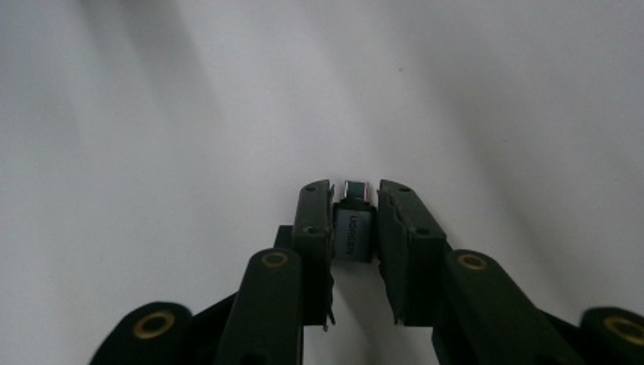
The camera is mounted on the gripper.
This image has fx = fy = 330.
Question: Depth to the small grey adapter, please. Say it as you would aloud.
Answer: nine centimetres

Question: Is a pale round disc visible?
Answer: no

